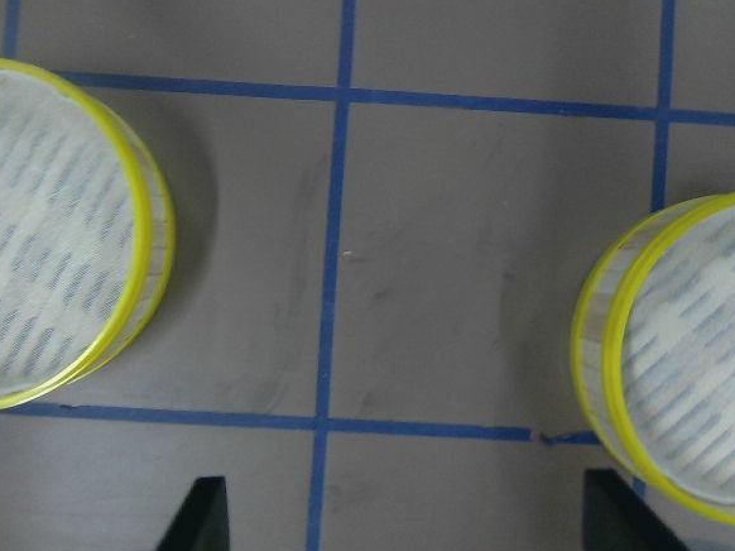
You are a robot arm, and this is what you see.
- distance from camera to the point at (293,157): 41.9 cm
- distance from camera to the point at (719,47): 42.6 cm
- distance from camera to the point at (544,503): 43.1 cm
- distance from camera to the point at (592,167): 42.6 cm
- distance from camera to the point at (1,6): 40.8 cm
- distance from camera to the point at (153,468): 42.2 cm
